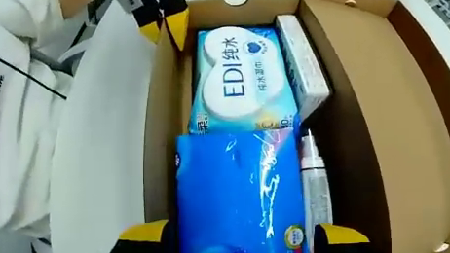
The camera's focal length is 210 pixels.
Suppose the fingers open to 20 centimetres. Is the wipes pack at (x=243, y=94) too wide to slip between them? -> No.
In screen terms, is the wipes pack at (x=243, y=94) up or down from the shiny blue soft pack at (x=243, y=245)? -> Up.
